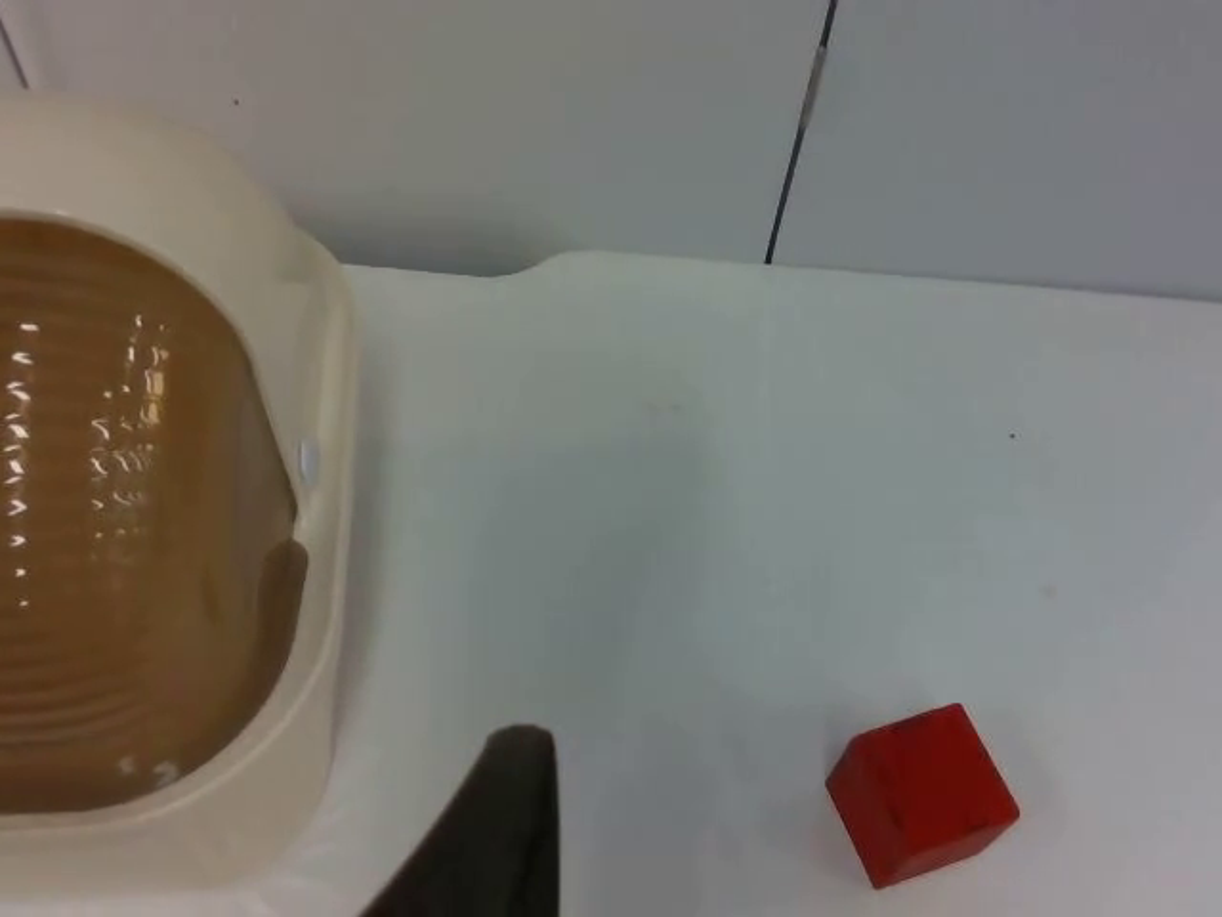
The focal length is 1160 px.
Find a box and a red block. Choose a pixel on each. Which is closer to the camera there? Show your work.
Box: at (325, 574), depth ≈ 39.0 cm
Red block: at (921, 793), depth ≈ 45.1 cm
Compare the depths: 39.0 < 45.1
Closer to the camera: box
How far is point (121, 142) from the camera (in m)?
0.344
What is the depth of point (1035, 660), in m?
0.549
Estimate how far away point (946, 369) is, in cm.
65.2
